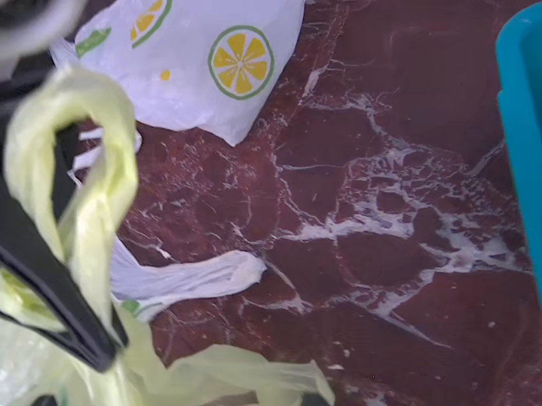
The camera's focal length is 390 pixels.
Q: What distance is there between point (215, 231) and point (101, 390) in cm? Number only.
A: 29.6
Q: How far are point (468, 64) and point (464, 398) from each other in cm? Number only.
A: 27.9
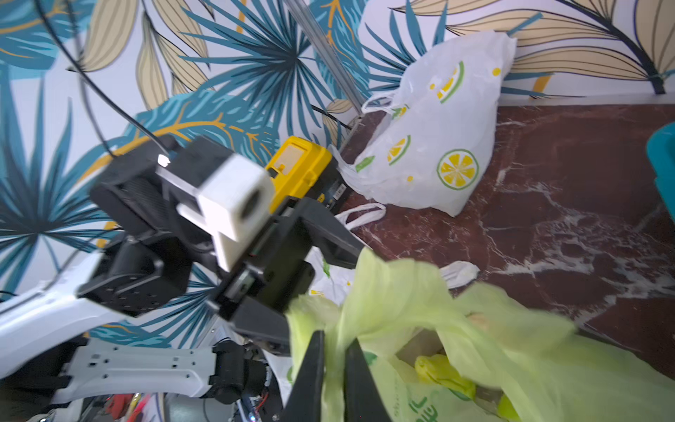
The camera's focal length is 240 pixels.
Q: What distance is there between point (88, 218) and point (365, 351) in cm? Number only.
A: 66.6
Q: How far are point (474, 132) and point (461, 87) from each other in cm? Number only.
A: 7.8
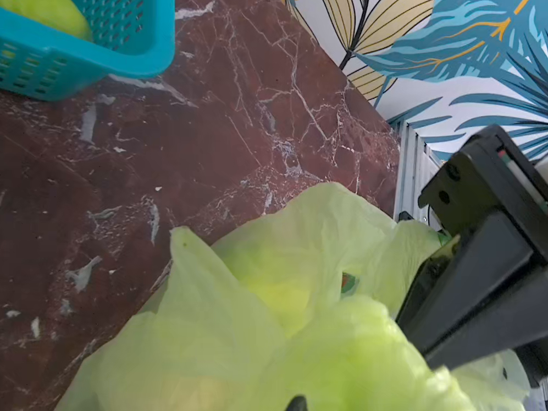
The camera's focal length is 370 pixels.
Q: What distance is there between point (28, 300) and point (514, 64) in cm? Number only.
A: 67.6
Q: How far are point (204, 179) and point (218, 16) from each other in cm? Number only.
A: 21.6
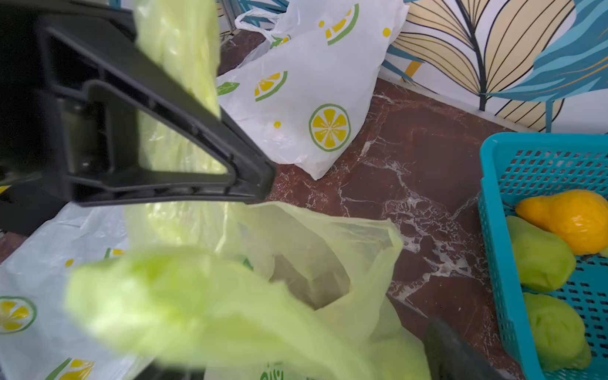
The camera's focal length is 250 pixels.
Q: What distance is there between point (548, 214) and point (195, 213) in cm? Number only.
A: 40.4
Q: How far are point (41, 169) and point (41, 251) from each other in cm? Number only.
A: 43.6
